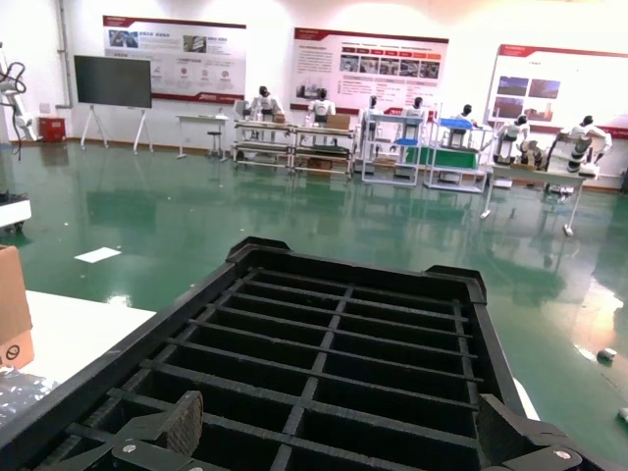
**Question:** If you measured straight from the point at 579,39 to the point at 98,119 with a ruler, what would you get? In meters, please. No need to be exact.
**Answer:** 7.73 meters

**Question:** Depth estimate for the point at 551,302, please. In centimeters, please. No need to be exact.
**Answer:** 261 centimeters

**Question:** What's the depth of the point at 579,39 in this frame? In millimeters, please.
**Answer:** 5450 millimeters

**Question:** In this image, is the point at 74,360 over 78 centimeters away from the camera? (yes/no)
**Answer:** no

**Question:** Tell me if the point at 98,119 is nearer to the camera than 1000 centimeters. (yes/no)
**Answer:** yes

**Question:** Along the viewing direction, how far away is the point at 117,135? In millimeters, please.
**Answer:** 6785 millimeters

